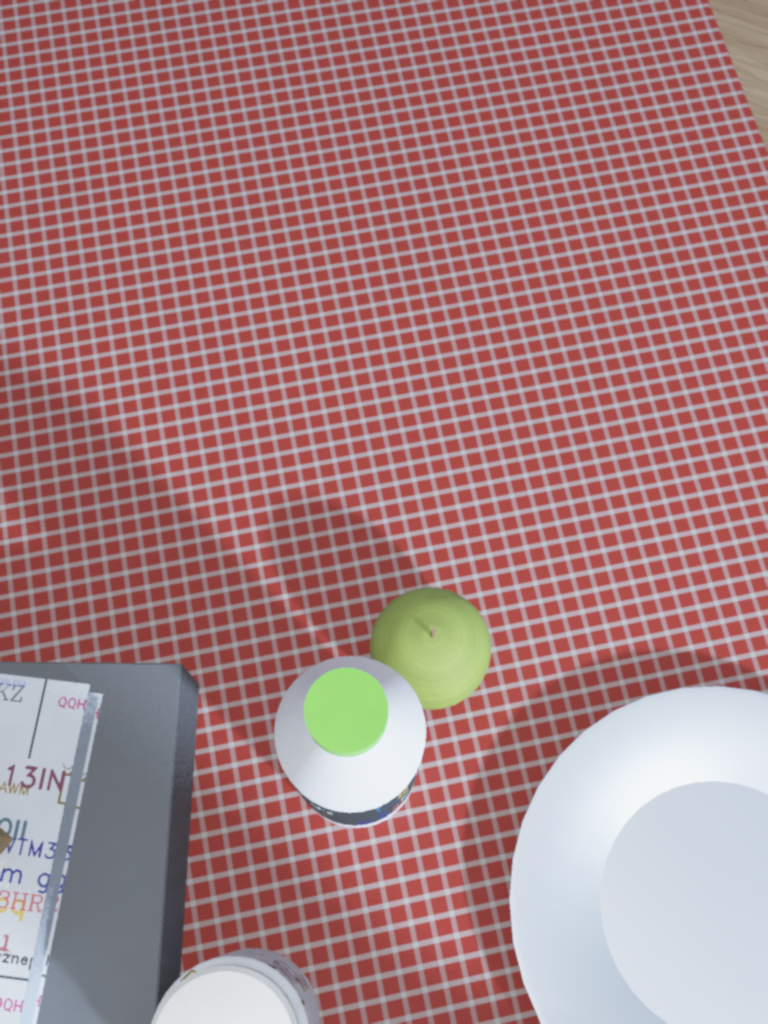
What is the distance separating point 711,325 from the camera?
24.91 inches

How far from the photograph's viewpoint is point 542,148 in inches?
26.49

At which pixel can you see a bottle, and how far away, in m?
(351,739), 0.386 m

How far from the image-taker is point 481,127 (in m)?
0.68

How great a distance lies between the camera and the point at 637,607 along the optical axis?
0.58m

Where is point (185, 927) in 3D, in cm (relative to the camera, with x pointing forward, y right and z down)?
(52.5, -9.5, 19.8)

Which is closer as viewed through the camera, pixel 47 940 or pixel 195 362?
pixel 47 940

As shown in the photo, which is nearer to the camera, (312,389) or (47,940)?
(47,940)

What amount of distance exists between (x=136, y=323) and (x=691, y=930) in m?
0.43

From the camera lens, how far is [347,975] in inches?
20.39

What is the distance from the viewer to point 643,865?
53.1 cm

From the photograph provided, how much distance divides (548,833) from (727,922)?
0.09 m

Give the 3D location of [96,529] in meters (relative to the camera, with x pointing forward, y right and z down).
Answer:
(0.591, -0.154, 0.009)

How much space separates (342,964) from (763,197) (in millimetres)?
493

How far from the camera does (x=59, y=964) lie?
468 mm

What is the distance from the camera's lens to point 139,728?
1.644 feet

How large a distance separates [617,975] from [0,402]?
1.437 ft

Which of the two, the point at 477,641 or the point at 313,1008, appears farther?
the point at 477,641
